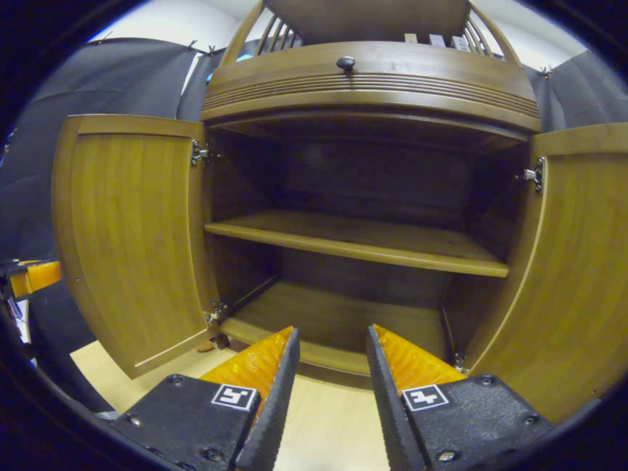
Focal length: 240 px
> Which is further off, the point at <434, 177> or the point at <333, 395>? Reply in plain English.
I'd go with the point at <434, 177>.
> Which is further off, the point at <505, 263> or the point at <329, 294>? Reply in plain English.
I'd go with the point at <329, 294>.
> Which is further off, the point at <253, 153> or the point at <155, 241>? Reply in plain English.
I'd go with the point at <253, 153>.
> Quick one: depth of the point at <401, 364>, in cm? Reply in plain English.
Looks like 9.2 centimetres.
